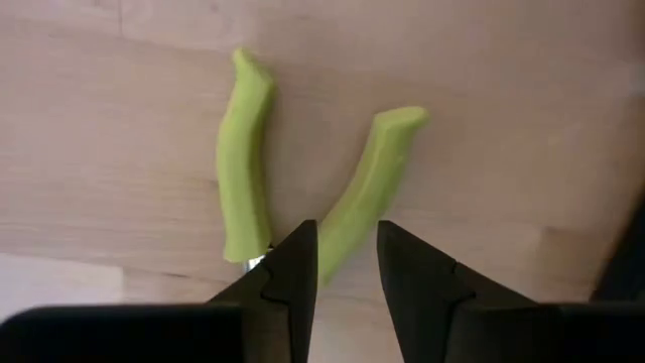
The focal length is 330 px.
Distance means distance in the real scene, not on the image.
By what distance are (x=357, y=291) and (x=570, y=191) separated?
0.324 ft

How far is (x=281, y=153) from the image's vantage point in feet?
0.417

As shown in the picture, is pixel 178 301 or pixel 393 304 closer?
pixel 393 304

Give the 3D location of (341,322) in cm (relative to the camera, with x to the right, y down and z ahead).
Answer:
(1.0, 6.7, 15.3)

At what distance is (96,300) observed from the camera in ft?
0.486

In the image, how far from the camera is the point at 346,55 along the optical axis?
11.6 centimetres

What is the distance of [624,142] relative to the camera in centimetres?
12.7

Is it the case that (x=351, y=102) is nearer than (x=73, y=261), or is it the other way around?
(x=351, y=102)

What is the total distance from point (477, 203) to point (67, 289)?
0.604 feet

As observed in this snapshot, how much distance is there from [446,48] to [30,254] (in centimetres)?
19.0

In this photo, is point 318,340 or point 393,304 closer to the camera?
point 393,304

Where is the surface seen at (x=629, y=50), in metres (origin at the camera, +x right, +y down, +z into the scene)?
(0.110, -0.046, 0.116)

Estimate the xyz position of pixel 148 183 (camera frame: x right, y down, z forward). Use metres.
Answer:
(-0.069, 0.001, 0.131)

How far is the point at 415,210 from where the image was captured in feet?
0.444

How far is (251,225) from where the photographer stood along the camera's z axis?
125mm

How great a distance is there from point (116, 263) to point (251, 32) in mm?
113

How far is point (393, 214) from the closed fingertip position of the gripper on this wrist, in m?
0.033

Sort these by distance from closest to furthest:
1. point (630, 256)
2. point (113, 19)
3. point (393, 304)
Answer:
1. point (393, 304)
2. point (113, 19)
3. point (630, 256)

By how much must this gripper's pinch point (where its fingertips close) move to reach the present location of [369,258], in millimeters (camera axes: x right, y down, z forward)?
(11, 16, 33)

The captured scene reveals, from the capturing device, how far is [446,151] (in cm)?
12.8

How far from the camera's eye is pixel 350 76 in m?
0.118

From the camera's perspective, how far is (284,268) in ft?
0.231

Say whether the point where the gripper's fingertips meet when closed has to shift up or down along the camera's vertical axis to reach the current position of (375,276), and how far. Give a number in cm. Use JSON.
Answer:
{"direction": "down", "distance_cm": 2.5}

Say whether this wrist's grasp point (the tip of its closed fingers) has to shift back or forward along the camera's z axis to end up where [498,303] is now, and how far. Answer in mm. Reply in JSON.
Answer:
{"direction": "back", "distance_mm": 51}

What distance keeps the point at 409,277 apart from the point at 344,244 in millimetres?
48

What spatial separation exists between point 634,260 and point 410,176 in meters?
0.100

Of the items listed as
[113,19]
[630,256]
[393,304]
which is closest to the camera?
[393,304]
